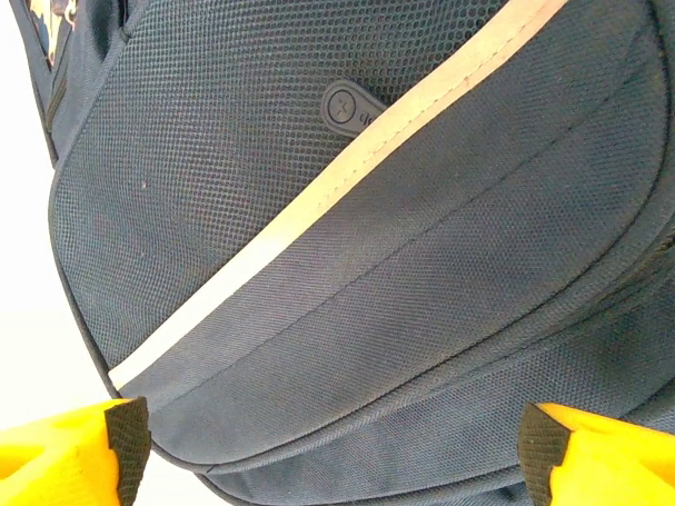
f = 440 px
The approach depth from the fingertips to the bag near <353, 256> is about 4.3 centimeters.
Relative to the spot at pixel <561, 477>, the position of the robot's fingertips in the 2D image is higher.
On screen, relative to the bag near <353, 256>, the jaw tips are lower.
